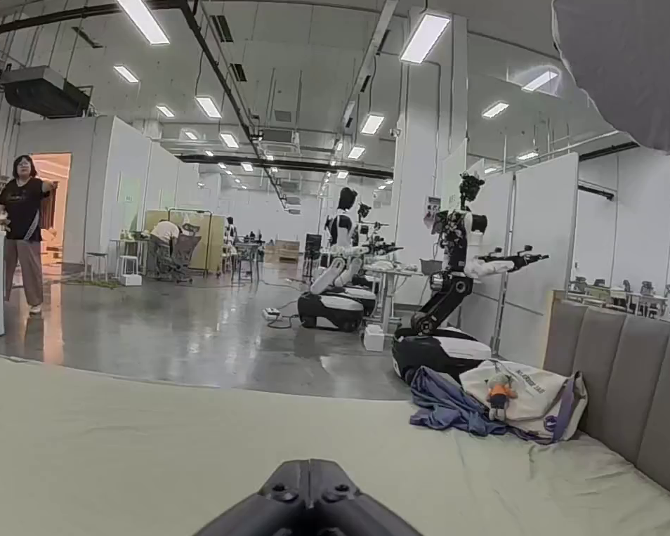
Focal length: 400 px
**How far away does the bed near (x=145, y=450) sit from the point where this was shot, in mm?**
675 millimeters

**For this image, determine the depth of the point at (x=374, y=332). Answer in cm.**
374.1 centimeters

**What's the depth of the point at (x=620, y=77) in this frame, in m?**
1.032 meters

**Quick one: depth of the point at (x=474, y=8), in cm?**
551.1 centimeters

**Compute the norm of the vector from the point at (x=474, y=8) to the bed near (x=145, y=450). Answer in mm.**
7253 millimeters

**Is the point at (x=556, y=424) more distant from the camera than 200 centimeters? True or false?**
false

